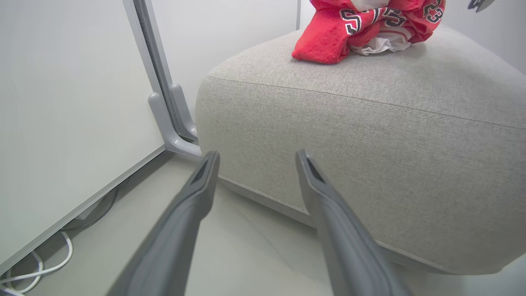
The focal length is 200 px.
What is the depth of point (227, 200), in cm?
55.2
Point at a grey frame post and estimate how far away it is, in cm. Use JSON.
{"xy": [164, 111], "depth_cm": 60.5}
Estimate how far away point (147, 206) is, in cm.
54.3
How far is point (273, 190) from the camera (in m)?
0.378
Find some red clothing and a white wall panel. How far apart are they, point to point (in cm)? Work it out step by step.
Red clothing: at (362, 29), depth ~ 27.8 cm
White wall panel: at (62, 102), depth ~ 38.6 cm
Difference across the image ~ 54.8 cm
Depth difference = 38.6 - 27.8 = 10.8 cm
Straight-line distance = sqrt(difference across the image**2 + depth difference**2) = sqrt(54.8**2 + 10.8**2) = 55.9 cm
